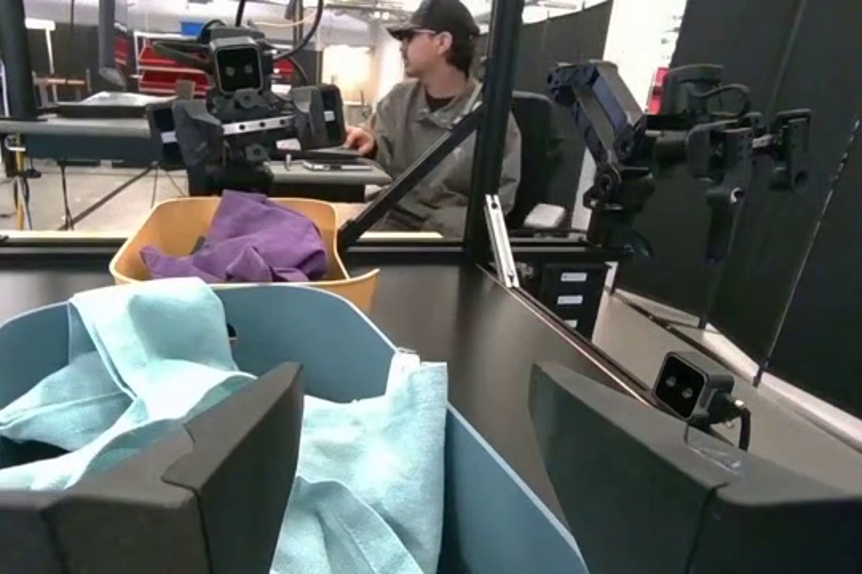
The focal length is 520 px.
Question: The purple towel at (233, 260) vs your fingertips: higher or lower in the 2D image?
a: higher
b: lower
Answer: a: higher

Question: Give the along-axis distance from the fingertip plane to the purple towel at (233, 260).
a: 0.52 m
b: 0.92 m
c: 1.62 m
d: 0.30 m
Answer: d: 0.30 m

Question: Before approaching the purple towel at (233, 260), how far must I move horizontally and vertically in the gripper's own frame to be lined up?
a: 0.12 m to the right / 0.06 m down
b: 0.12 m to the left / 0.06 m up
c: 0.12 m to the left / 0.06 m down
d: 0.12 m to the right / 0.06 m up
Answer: c: 0.12 m to the left / 0.06 m down

